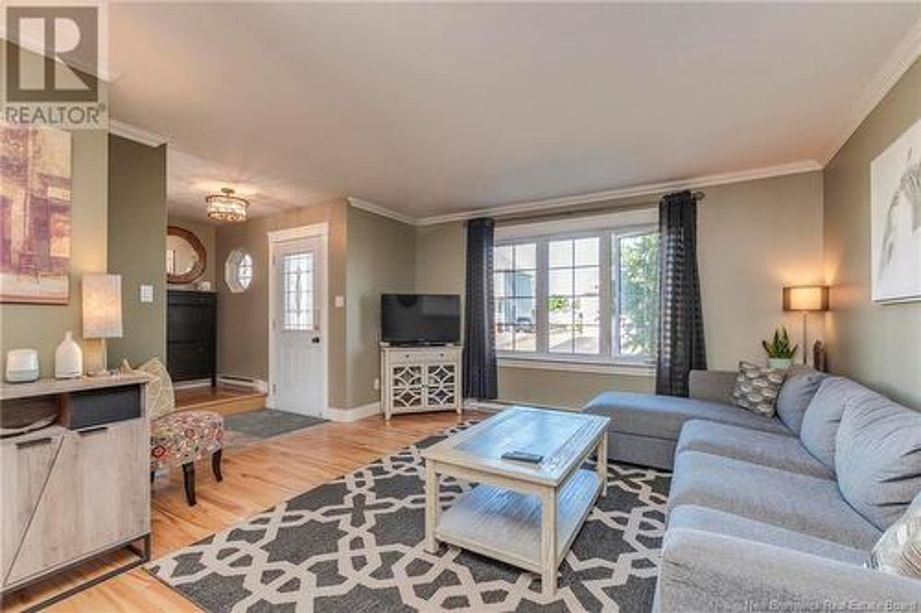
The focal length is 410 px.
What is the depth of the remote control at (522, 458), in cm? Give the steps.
Edges: (502, 453), (542, 460)
Actual size across the view: about 19.2 cm
Size in pixels = sqrt((542 - 502)^2 + (460 - 453)^2) = 41 px
Depth = focal length * actual size / size in pixels = 410 * 19.2 / 41 = 192.0 cm
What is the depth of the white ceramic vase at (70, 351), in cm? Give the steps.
Edges: (69, 331), (68, 378)
Actual size across the view: about 21.4 cm
Size in pixels = sqrt((69 - 68)^2 + (378 - 331)^2) = 47 px
Depth = focal length * actual size / size in pixels = 410 * 21.4 / 47 = 186.7 cm
